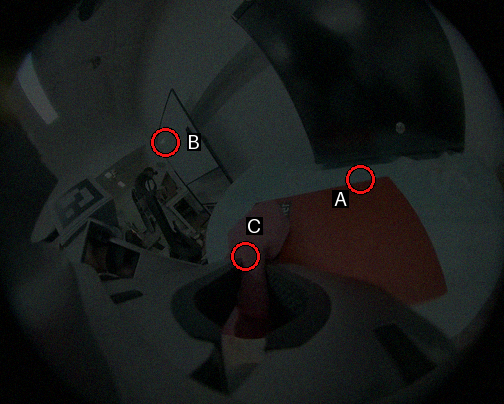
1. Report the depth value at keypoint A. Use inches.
7.4
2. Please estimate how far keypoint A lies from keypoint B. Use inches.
75.8
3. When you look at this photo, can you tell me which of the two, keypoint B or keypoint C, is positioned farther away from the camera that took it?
keypoint B
